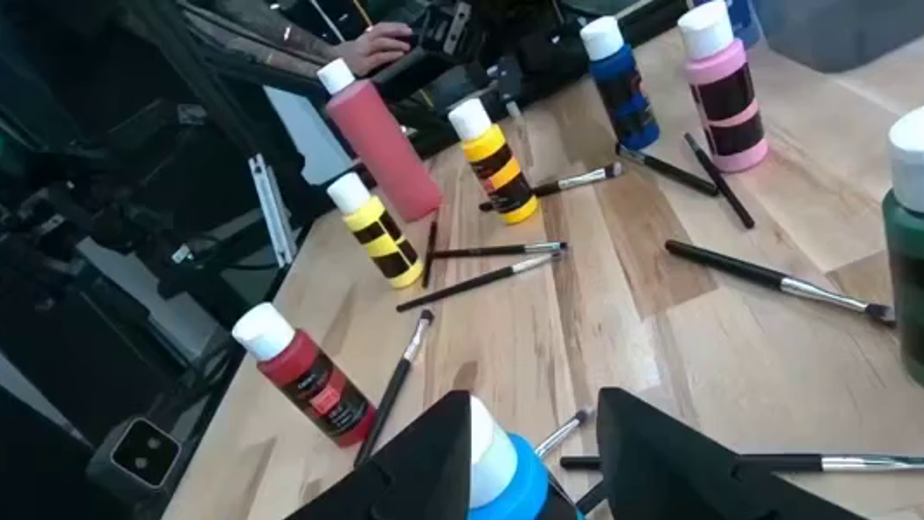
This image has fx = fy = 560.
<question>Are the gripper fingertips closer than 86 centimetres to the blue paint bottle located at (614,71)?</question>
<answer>yes</answer>
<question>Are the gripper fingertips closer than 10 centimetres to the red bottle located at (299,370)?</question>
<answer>no</answer>
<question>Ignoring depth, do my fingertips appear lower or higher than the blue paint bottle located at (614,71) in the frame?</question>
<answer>lower</answer>
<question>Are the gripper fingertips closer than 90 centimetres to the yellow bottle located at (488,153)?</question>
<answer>yes</answer>
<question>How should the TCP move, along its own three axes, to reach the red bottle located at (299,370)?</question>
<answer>12.0 centimetres to the left / 8.7 centimetres down / 19.1 centimetres forward</answer>
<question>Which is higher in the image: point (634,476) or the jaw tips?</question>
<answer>the jaw tips</answer>
